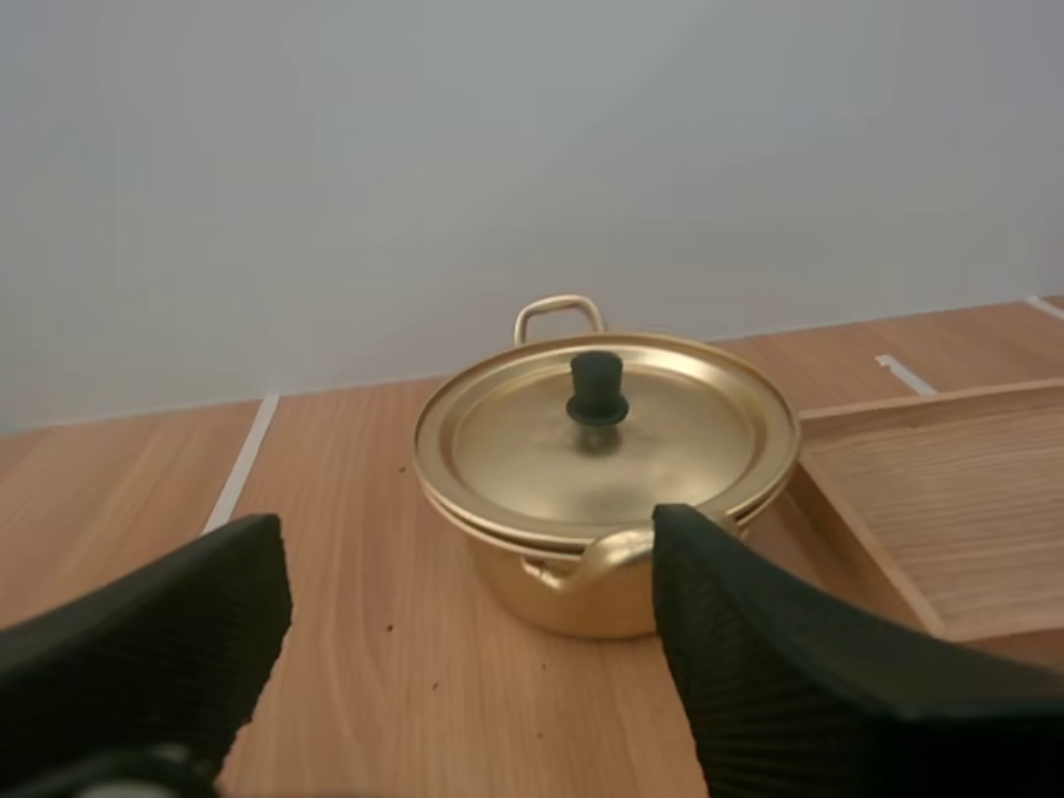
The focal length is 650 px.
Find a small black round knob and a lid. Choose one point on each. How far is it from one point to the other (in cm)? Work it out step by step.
Small black round knob: at (596, 406), depth ≈ 28.4 cm
Lid: at (556, 441), depth ≈ 28.0 cm
Gap in the image plane ≈ 2.3 cm
Depth gap = 28.4 - 28.0 = 0.4 cm
Straight-line distance = √(gap in the image plane² + depth gap²) = √(2.3² + 0.4²) = 2.3 cm
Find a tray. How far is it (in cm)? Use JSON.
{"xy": [933, 494], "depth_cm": 32.8}
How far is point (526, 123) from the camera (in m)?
0.421
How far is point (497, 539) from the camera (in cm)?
24.1
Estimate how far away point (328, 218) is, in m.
0.436
